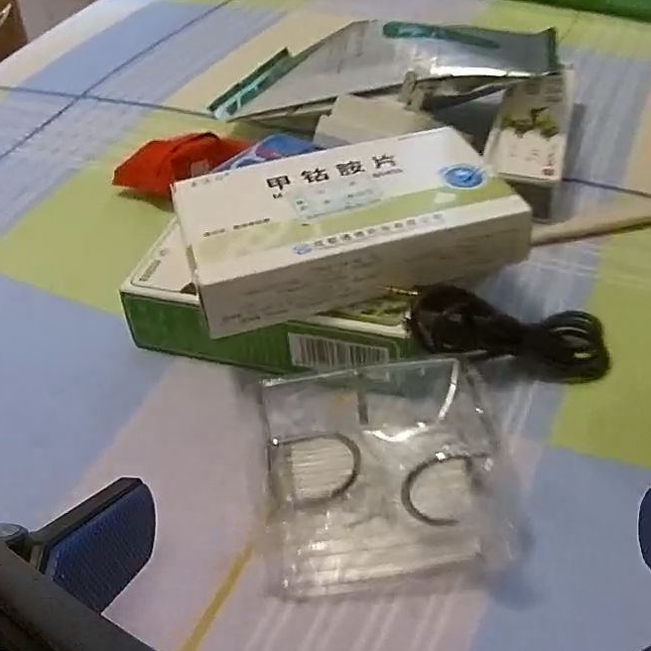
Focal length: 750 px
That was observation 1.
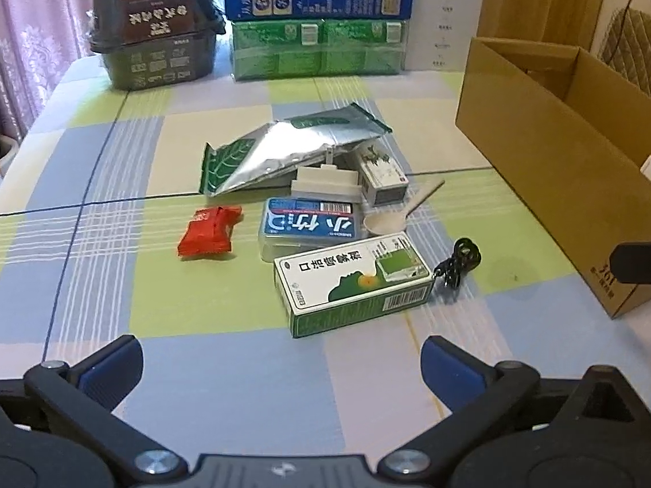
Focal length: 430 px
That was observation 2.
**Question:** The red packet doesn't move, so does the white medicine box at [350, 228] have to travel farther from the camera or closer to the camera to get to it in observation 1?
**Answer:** Farther

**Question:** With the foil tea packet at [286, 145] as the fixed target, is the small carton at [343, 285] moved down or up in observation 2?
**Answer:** Up

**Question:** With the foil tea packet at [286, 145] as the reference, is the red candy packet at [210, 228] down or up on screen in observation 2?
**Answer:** Down

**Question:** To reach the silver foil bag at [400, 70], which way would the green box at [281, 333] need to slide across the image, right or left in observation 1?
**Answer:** Right

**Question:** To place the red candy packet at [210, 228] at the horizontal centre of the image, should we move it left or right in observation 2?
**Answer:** Right

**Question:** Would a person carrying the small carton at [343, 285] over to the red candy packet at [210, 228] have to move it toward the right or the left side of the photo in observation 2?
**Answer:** Left

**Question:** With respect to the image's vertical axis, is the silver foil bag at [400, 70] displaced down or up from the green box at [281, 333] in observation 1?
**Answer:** Up

